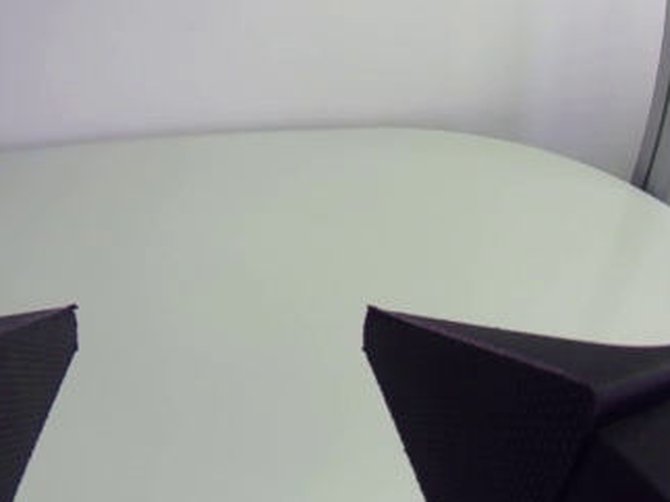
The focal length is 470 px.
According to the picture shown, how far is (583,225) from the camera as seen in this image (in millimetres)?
530

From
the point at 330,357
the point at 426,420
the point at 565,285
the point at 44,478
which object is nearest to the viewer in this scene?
the point at 426,420

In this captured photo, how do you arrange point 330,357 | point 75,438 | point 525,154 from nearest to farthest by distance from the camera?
1. point 75,438
2. point 330,357
3. point 525,154

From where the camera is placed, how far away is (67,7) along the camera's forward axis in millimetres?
555

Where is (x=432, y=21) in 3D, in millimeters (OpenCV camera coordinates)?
(163, -337, 650)

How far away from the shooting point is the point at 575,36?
26.83 inches

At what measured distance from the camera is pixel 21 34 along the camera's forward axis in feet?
1.849

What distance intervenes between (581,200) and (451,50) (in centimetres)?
30.4

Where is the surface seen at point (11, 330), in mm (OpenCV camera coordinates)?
(-56, 16, 69)

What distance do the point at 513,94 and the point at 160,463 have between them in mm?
739

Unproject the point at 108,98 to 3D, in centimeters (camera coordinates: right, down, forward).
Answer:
(-35.3, -24.1, 65.9)

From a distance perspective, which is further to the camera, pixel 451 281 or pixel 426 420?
pixel 451 281

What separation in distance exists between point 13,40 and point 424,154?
667 millimetres

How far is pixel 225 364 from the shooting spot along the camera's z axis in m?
0.369

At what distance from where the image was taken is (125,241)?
0.489 m

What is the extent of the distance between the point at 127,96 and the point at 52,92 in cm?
13.3

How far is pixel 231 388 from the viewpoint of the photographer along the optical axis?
35.1 centimetres

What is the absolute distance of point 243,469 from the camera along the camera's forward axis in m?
0.297

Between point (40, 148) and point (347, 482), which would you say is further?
point (40, 148)

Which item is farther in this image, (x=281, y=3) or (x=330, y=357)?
(x=281, y=3)

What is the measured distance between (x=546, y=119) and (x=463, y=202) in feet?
1.160

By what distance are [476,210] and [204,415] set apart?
38.7 centimetres

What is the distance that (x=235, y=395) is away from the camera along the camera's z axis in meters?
0.346
